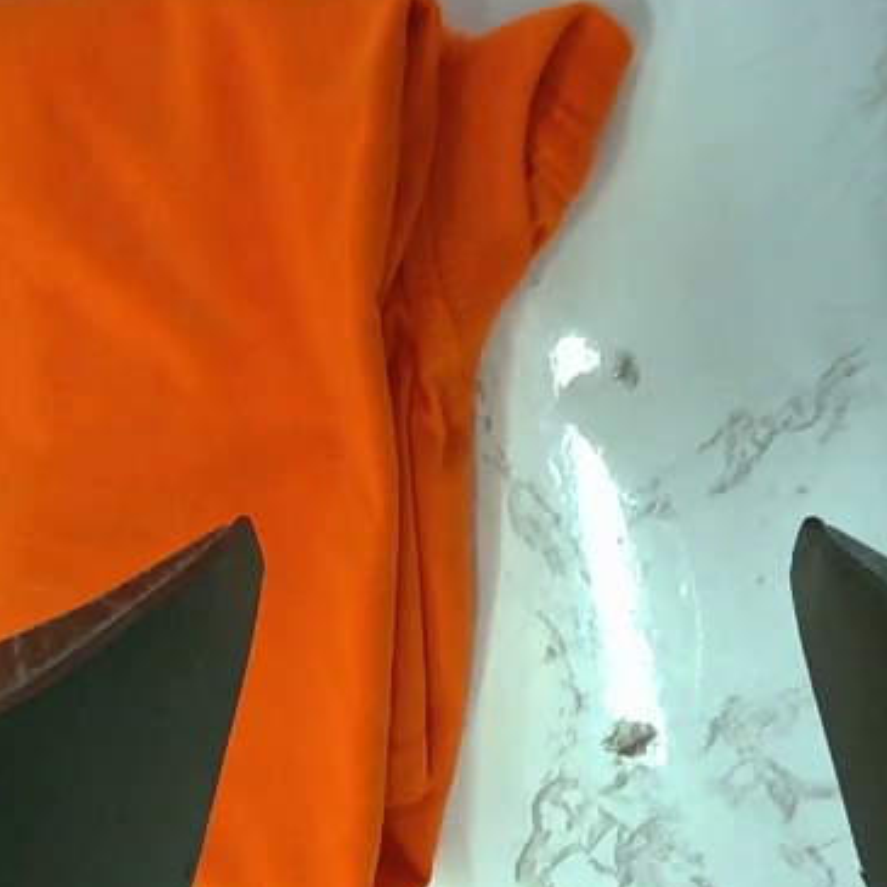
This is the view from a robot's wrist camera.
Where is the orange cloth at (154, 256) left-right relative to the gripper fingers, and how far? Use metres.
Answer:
left 0.078
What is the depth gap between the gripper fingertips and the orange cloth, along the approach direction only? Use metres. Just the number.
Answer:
0.075
